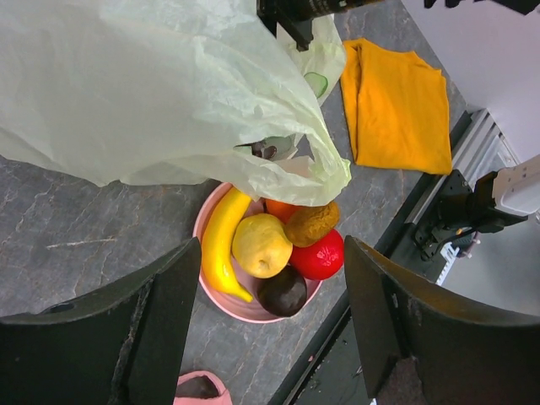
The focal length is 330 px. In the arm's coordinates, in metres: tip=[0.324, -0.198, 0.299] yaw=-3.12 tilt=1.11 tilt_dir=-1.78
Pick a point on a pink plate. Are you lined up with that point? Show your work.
Pink plate: pixel (251, 312)
Where the gripper would land if lowered vertically: (175, 256)
Error right in the image ≈ 0.094 m
Error up in the image ≈ -0.071 m
Image right, in the arm's axes = (cos(yaw), sin(yaw)) = (cos(-3.12), sin(-3.12)) = (-1.000, -0.022)
Image up, in the arm's axes = (-sin(yaw), cos(yaw)) = (0.022, -1.000)
Move = error right × image right + error up × image up = 0.094 × (-1.000, -0.022) + (-0.071) × (0.022, -1.000) = (-0.096, 0.069) m
Target = tip + move = (0.324, -0.198) + (-0.096, 0.069) = (0.228, -0.129) m
Distance to move = √((-0.096)² + 0.069²) = 0.118 m
Lined up (within 0.02 m)? 0.118 ≥ 0.02, so no
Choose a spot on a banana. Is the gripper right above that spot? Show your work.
Banana: pixel (218, 270)
Where the gripper would land if lowered vertically: (175, 256)
Error right in the image ≈ 0.044 m
Error up in the image ≈ -0.017 m
Image right, in the arm's axes = (cos(yaw), sin(yaw)) = (cos(-3.12), sin(-3.12)) = (-1.000, -0.022)
Image up, in the arm's axes = (-sin(yaw), cos(yaw)) = (0.022, -1.000)
Move = error right × image right + error up × image up = 0.044 × (-1.000, -0.022) + (-0.017) × (0.022, -1.000) = (-0.044, 0.016) m
Target = tip + move = (0.324, -0.198) + (-0.044, 0.016) = (0.280, -0.182) m
Distance to move = √((-0.044)² + 0.016²) = 0.047 m
Lined up (within 0.02 m)? 0.047 ≥ 0.02, so no
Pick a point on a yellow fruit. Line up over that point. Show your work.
Yellow fruit: pixel (261, 245)
Where the gripper would land if lowered vertically: (175, 256)
Error right in the image ≈ 0.086 m
Error up in the image ≈ 0.012 m
Image right, in the arm's axes = (cos(yaw), sin(yaw)) = (cos(-3.12), sin(-3.12)) = (-1.000, -0.022)
Image up, in the arm's axes = (-sin(yaw), cos(yaw)) = (0.022, -1.000)
Move = error right × image right + error up × image up = 0.086 × (-1.000, -0.022) + 0.012 × (0.022, -1.000) = (-0.086, -0.014) m
Target = tip + move = (0.324, -0.198) + (-0.086, -0.014) = (0.238, -0.212) m
Distance to move = √((-0.086)² + (-0.014)²) = 0.087 m
Lined up to begin with (within 0.02 m)? 0.087 ≥ 0.02, so no
